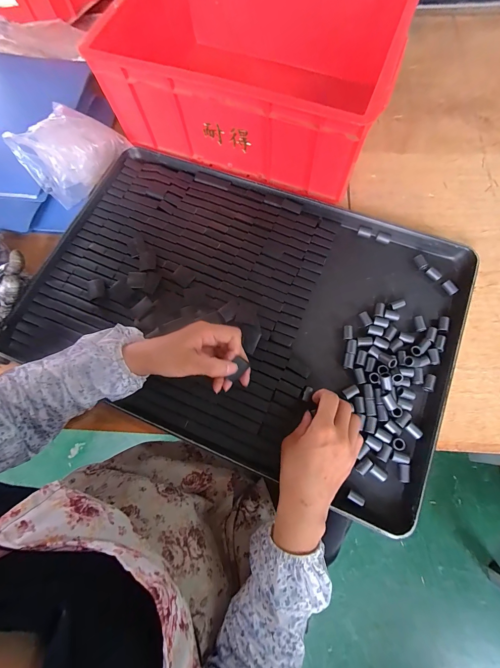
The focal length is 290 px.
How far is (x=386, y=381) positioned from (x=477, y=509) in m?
0.98

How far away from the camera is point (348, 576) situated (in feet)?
3.13

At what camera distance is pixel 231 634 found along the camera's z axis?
30.5 cm

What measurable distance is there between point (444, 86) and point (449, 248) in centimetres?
37.8

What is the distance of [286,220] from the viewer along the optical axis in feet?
1.51

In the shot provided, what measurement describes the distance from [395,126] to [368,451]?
0.56m

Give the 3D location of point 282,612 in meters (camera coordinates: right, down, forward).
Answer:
(0.031, 0.262, 0.278)

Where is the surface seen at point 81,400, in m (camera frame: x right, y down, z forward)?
(-0.201, 0.079, 0.363)

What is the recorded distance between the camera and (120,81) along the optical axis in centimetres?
43.1

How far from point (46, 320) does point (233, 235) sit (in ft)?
1.00

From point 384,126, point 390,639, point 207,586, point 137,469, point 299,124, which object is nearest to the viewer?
point 207,586

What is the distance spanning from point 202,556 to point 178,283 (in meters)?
0.35

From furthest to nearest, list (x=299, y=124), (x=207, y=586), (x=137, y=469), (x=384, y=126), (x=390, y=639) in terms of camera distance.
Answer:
(x=390, y=639) > (x=384, y=126) > (x=137, y=469) > (x=299, y=124) > (x=207, y=586)

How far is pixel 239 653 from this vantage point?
28.8 cm

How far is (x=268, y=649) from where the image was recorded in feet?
0.92

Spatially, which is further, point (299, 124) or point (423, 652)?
point (423, 652)

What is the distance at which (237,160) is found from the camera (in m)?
0.49

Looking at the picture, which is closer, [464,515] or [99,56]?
[99,56]

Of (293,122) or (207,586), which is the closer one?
(207,586)

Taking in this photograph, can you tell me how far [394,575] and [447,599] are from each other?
6.72 inches

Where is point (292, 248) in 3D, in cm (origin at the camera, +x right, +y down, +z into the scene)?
(6.6, -13.1, 44.7)

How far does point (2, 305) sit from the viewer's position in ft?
1.41

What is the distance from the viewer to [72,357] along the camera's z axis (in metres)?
0.36
